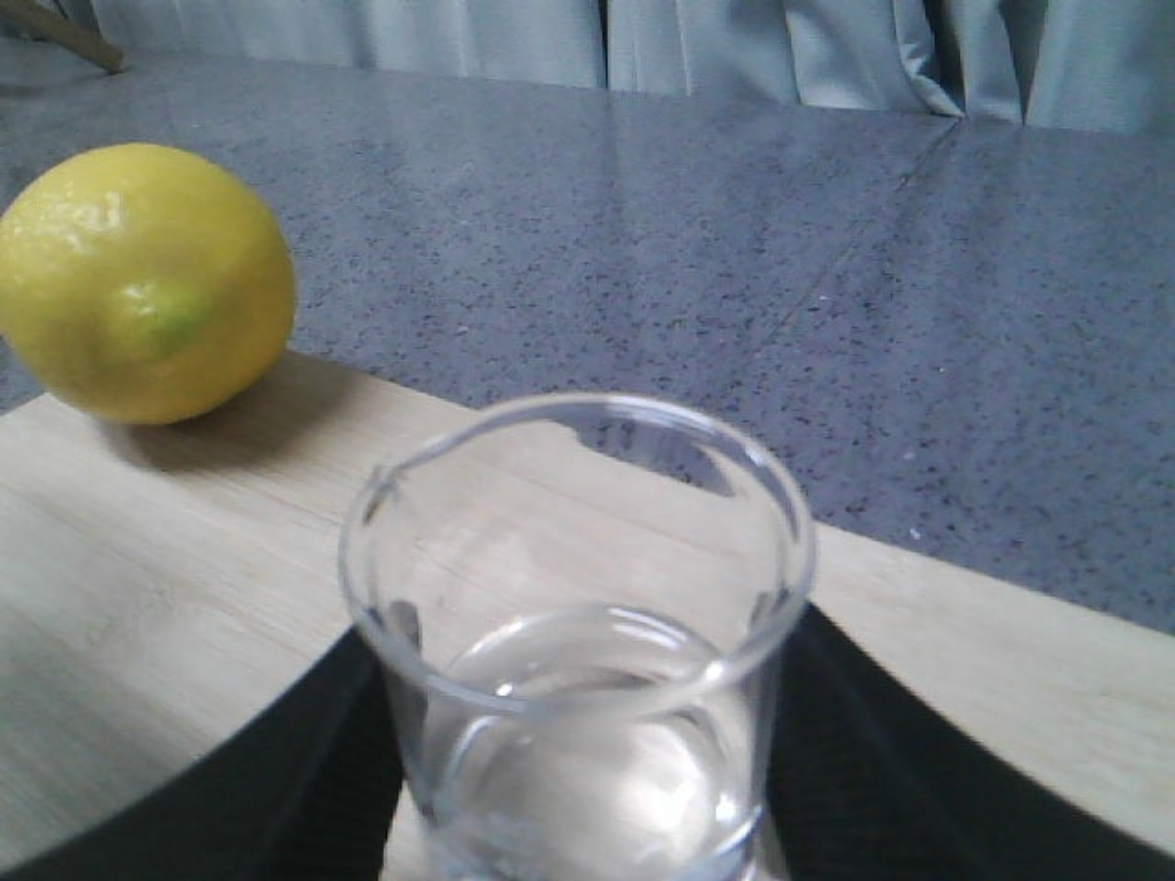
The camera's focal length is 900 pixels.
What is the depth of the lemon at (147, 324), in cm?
19.7
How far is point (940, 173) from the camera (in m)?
0.382
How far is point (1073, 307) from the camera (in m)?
0.279
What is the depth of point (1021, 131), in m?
0.416
